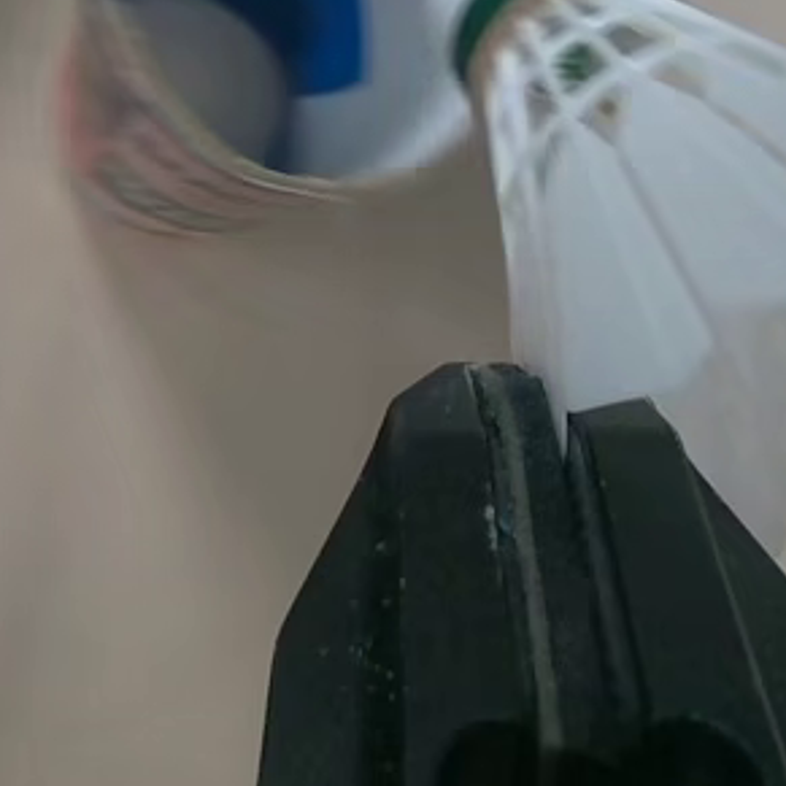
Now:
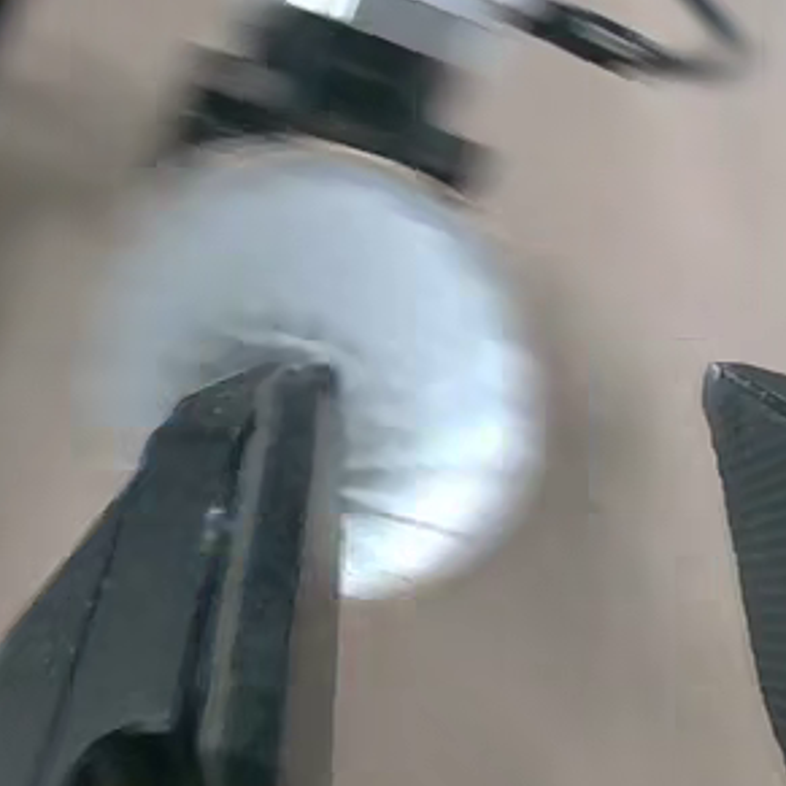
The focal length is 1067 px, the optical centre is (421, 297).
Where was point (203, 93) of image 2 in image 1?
out of view
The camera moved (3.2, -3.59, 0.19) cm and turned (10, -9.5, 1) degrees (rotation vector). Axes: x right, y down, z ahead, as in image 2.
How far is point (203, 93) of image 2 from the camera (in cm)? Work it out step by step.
In image 1: out of view, so can't triangulate
Depth by eye: about 24.9 cm
